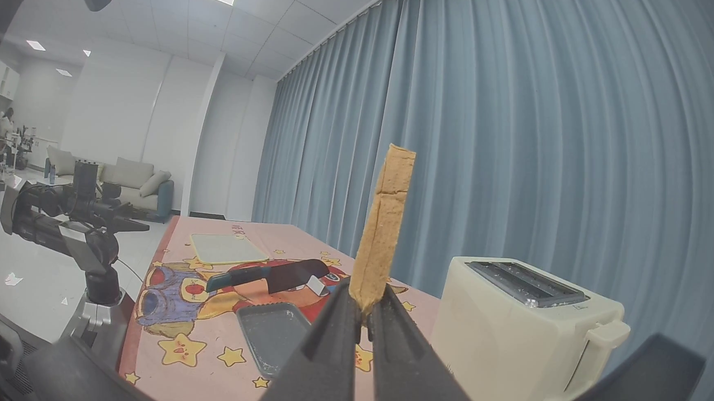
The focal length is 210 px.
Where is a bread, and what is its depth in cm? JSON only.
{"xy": [386, 218], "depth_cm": 8.5}
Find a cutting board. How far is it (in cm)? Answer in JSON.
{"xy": [228, 247], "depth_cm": 55.1}
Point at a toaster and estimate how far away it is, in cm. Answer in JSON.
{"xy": [522, 341], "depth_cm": 11.8}
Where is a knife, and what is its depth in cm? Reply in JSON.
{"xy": [266, 273], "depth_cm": 36.0}
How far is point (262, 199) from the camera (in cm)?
318.7
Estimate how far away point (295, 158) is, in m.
2.460
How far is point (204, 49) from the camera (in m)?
2.713
